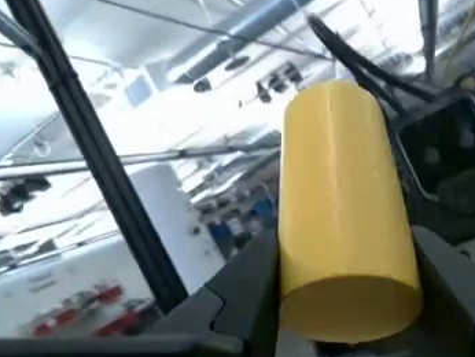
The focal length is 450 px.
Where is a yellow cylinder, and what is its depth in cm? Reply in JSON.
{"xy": [350, 272], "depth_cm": 8.2}
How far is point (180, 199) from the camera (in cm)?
485.5
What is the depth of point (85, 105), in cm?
64.1
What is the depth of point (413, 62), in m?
5.001
